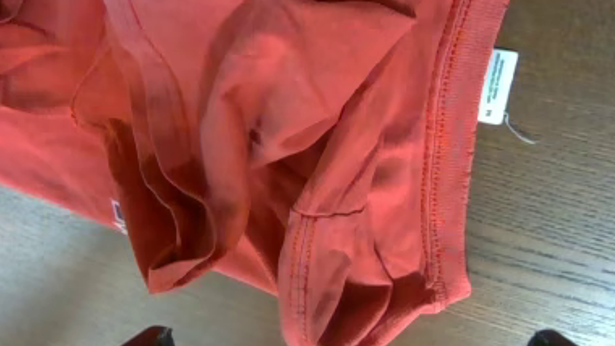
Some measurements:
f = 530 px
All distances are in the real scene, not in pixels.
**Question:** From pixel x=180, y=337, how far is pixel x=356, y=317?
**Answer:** approximately 14.6 cm

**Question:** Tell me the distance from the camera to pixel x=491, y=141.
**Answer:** approximately 23.4 cm

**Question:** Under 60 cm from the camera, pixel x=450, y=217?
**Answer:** yep

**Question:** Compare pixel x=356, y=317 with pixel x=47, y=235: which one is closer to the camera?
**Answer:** pixel x=356, y=317

